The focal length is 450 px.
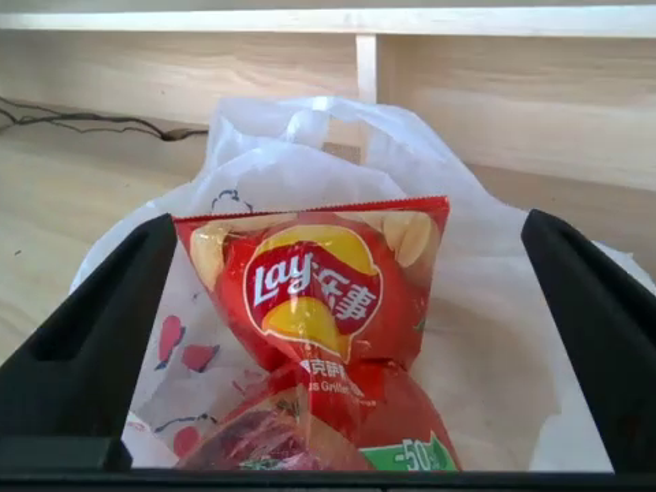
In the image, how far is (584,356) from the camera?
0.093 m

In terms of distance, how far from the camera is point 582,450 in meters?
0.158

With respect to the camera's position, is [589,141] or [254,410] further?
[589,141]

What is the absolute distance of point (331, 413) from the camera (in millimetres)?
161

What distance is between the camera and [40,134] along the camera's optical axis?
0.694 meters

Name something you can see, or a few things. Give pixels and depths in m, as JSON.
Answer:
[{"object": "chip bag", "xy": [321, 295], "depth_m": 0.188}, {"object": "shopping bag", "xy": [293, 144], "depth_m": 0.313}]

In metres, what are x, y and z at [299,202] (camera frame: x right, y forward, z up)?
(-0.020, 0.321, 0.031)

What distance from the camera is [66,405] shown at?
0.067m

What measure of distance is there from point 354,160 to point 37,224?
364 mm

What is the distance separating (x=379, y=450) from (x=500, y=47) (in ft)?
1.250

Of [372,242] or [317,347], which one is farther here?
[372,242]

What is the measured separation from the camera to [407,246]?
9.72 inches

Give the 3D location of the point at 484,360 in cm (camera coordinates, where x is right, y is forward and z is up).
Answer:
(10.2, 29.5, -7.5)

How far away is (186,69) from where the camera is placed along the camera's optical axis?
624 mm

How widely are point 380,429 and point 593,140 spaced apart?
37.3 centimetres

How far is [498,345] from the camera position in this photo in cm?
30.1

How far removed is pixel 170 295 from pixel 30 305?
210 millimetres

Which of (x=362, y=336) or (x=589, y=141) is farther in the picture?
(x=589, y=141)
